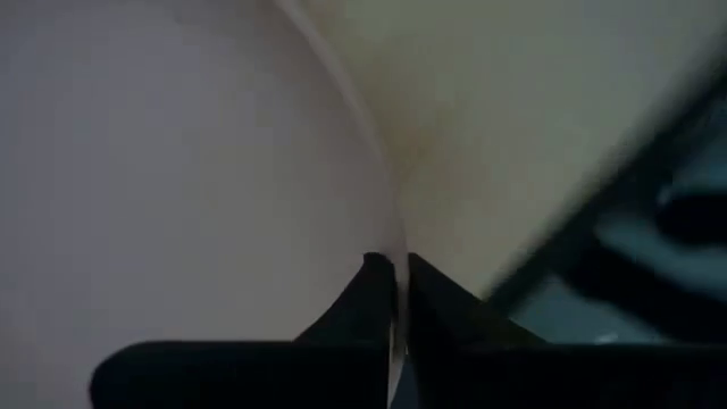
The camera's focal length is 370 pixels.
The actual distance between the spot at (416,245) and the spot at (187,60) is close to 5in.
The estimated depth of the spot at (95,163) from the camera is 5in.
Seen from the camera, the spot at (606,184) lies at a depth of 6in.
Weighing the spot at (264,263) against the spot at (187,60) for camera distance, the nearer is the spot at (187,60).
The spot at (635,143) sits 6in from the camera.
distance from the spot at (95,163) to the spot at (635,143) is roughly 9in
